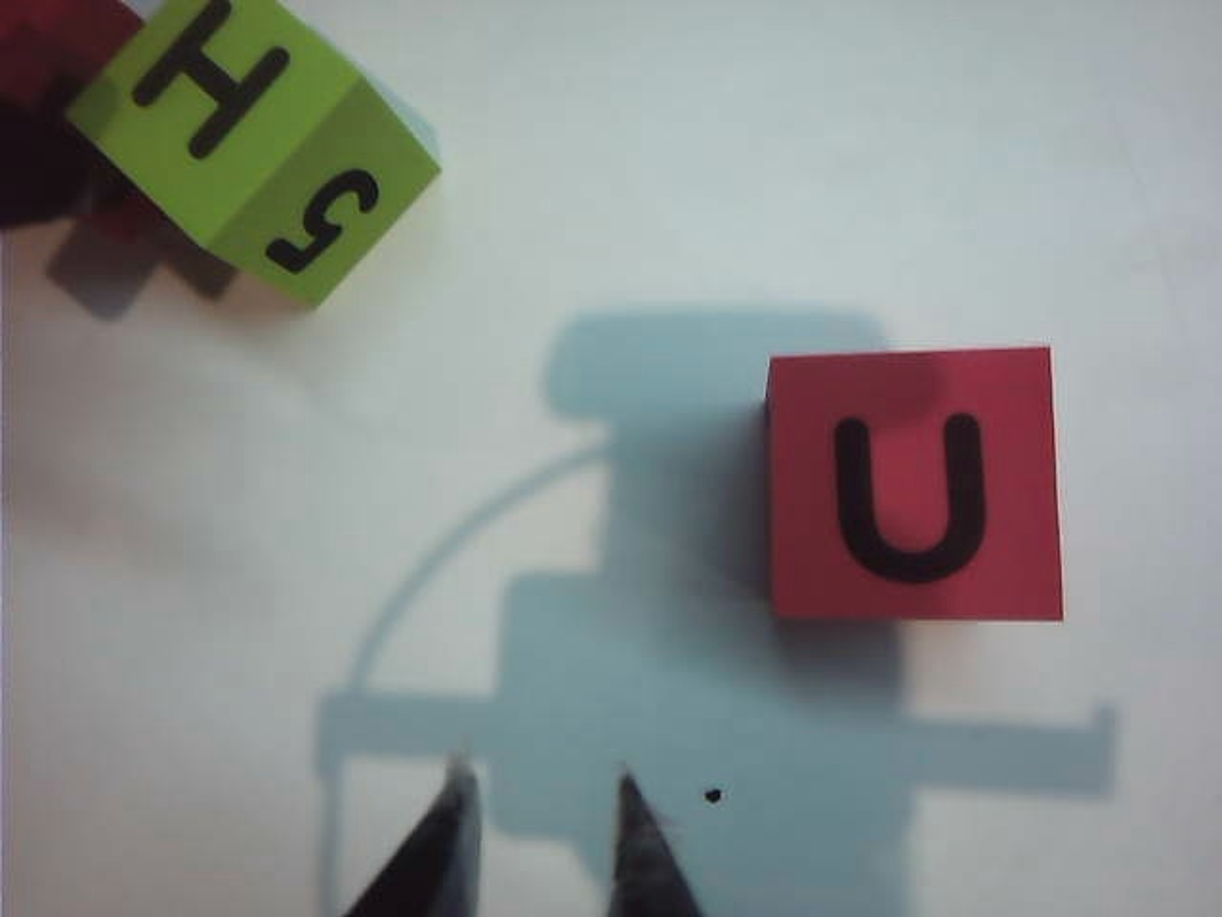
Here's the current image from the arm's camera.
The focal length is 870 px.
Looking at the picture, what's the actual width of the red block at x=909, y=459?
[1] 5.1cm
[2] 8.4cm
1
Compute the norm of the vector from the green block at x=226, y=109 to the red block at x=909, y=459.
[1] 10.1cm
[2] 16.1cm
2
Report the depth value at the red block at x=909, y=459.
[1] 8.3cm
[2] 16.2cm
2
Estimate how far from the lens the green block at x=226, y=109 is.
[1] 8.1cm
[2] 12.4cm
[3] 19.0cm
3
